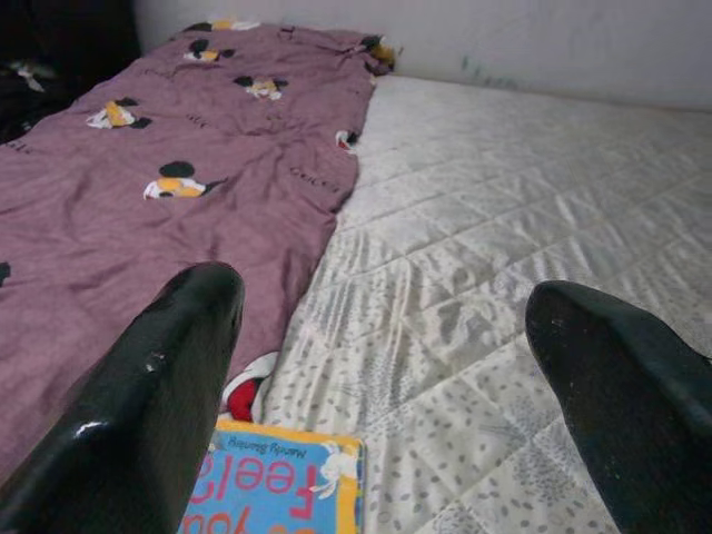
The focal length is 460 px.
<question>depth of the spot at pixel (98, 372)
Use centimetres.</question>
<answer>Roughly 6.1 centimetres from the viewpoint.</answer>
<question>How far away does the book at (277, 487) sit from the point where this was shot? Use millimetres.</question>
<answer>Approximately 369 millimetres.</answer>
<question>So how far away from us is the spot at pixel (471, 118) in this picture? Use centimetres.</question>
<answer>Around 108.1 centimetres.</answer>
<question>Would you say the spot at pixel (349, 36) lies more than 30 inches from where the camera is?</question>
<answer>Yes.</answer>
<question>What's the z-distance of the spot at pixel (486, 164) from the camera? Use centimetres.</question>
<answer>Its depth is about 89.1 centimetres.</answer>
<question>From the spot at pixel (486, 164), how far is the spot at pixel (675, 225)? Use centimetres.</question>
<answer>About 34.1 centimetres apart.</answer>
